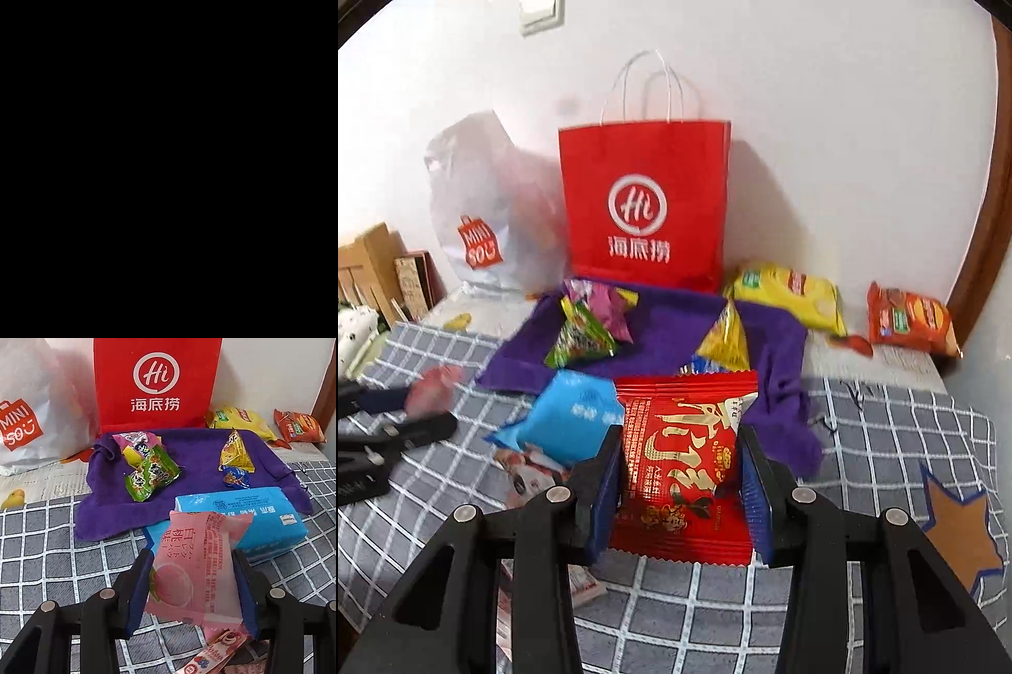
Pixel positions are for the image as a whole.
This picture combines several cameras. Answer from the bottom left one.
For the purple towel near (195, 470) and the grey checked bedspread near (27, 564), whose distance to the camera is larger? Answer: purple towel
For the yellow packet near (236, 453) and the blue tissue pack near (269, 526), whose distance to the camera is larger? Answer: yellow packet
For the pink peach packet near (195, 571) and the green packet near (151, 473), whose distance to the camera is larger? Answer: green packet
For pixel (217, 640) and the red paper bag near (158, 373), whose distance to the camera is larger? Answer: red paper bag near (158, 373)
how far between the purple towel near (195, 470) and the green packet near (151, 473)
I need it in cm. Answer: 11
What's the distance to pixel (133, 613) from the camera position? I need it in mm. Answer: 74
